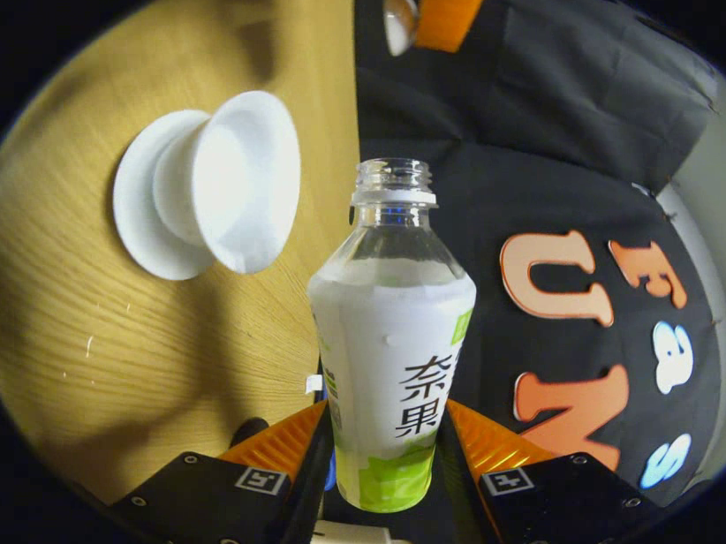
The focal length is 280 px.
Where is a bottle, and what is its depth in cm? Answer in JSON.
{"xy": [391, 289], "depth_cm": 7.8}
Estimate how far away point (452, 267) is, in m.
0.090
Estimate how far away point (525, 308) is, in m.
0.571
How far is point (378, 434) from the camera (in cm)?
9.2
